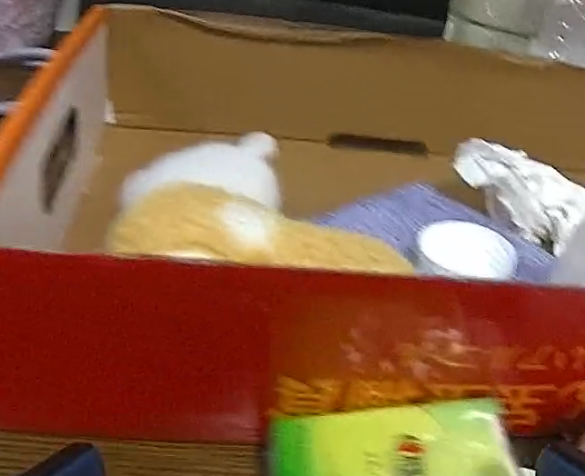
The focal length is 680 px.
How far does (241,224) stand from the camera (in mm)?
200

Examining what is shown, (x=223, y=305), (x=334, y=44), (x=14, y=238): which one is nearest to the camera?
(x=223, y=305)

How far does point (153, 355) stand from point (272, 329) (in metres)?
0.033

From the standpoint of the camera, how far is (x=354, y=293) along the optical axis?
0.549 ft

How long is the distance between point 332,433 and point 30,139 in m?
0.139

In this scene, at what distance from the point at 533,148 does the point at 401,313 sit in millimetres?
276

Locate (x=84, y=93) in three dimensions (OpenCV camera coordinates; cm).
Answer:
(-9.9, -7.0, 30.9)

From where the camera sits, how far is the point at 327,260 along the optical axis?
0.658 ft

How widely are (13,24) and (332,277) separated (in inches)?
15.90

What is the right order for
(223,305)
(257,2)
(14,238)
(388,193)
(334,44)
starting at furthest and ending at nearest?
1. (257,2)
2. (334,44)
3. (388,193)
4. (14,238)
5. (223,305)

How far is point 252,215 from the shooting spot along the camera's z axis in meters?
0.206

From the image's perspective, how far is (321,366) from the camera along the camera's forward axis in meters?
0.182

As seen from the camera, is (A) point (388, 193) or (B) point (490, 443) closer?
(B) point (490, 443)

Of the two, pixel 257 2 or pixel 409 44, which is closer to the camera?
pixel 409 44

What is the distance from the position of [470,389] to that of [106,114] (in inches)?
10.41

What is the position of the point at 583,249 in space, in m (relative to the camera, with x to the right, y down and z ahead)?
(0.110, 0.003, 0.241)

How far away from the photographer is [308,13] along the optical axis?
1.493 ft

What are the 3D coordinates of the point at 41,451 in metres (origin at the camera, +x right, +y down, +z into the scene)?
(-0.077, 0.064, 0.190)

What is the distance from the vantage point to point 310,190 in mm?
348

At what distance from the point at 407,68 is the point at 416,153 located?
0.176 feet

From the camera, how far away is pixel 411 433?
18.2 cm

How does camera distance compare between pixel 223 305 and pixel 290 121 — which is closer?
pixel 223 305

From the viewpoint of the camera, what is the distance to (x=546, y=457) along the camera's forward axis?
125mm
